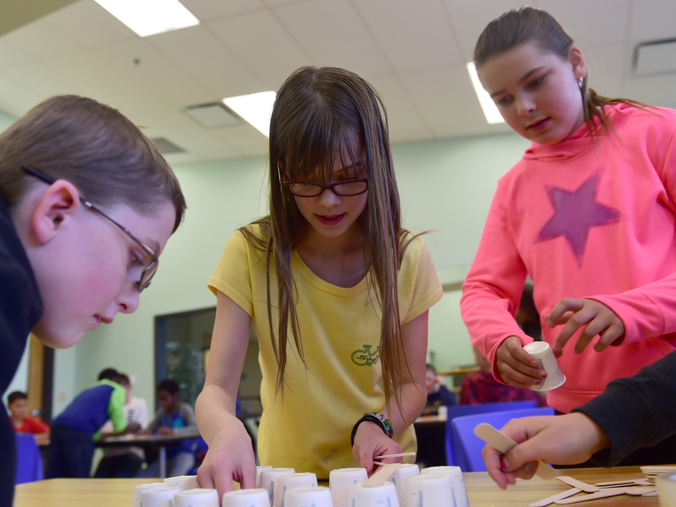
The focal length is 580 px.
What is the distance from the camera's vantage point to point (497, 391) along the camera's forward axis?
347cm

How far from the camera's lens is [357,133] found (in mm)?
1114

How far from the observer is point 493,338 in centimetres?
120

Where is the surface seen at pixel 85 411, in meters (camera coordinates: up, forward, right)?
(-1.10, 4.01, -1.76)

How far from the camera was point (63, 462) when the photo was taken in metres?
3.97

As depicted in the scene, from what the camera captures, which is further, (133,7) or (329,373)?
(133,7)

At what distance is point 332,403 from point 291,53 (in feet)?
12.0

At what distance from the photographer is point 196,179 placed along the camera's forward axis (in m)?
6.82

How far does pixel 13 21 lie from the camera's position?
321cm

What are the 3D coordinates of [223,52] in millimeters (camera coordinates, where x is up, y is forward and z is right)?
(1500, 4323, -856)

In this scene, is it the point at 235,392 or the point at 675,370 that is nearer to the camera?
the point at 675,370

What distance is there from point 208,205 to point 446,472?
21.3 ft

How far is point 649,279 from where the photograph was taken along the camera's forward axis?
45.5 inches

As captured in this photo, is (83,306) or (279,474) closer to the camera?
(83,306)

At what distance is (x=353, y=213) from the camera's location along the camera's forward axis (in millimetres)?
1145

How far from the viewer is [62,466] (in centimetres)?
396

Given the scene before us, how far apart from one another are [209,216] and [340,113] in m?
6.01

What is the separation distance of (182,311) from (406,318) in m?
6.00

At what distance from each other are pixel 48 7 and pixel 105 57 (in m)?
1.33

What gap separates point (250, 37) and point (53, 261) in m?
3.84

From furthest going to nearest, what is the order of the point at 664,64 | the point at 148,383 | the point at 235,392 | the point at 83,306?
1. the point at 148,383
2. the point at 664,64
3. the point at 235,392
4. the point at 83,306

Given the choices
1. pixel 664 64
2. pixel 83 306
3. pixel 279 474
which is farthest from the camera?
pixel 664 64

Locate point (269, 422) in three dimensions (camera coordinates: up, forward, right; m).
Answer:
(-0.37, 1.26, -0.15)
